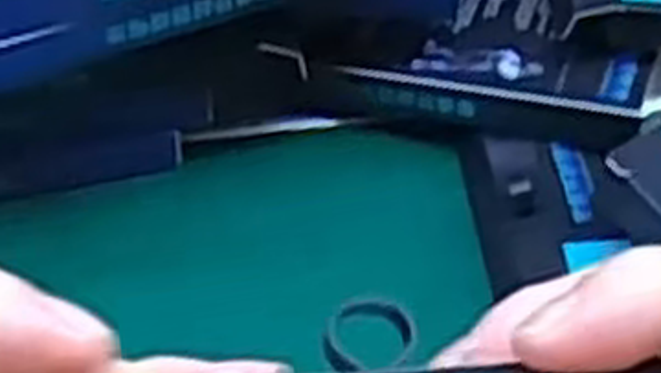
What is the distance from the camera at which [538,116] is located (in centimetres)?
47.9

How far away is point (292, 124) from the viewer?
1.676ft

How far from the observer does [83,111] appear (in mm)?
462

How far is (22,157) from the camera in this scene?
47.6 cm

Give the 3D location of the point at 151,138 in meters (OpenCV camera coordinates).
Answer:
(-0.058, -0.016, 0.478)

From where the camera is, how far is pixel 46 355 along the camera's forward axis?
0.200 metres

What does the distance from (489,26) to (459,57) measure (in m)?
0.020

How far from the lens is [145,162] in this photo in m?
0.483

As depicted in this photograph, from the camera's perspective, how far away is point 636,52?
47.8cm

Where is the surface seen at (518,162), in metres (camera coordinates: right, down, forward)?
(0.061, -0.008, 0.479)

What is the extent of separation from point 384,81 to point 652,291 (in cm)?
29.0

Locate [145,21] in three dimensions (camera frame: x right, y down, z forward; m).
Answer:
(-0.054, -0.048, 0.428)

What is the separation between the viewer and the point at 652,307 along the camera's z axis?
206 mm

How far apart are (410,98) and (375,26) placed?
0.031 metres

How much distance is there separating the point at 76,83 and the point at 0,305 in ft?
0.857

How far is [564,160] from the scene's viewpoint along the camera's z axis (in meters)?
0.474
